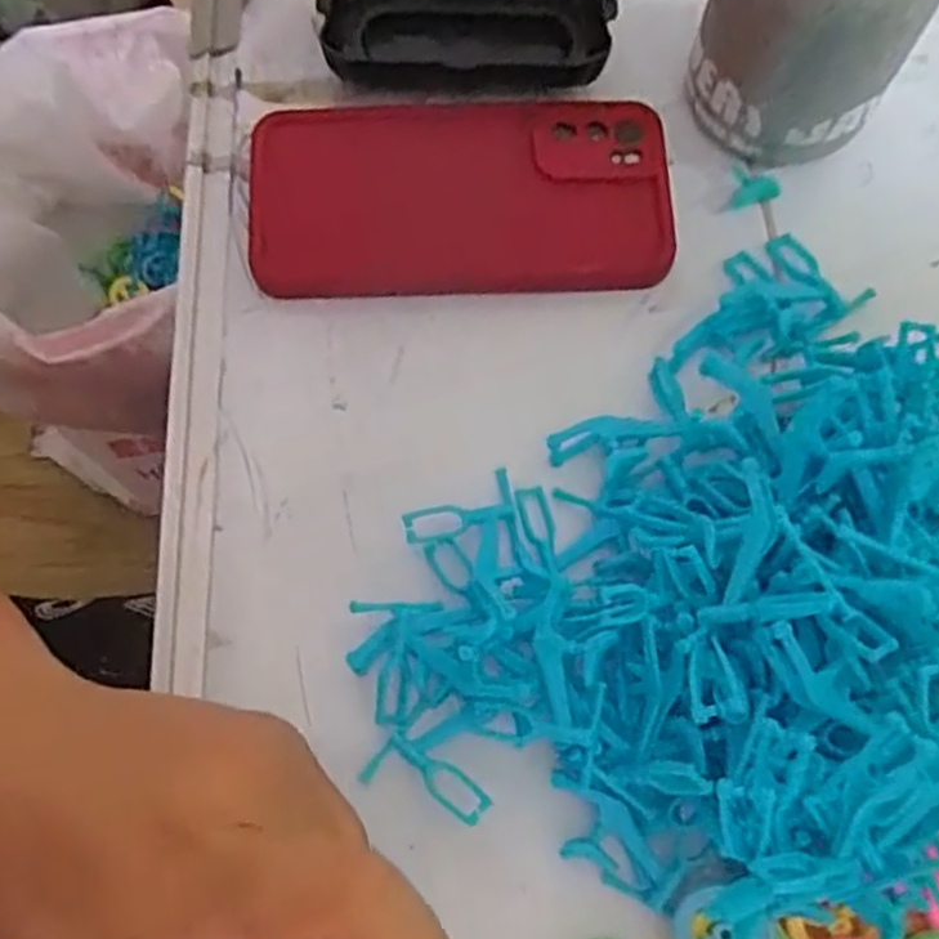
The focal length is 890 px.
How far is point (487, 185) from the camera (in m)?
0.338
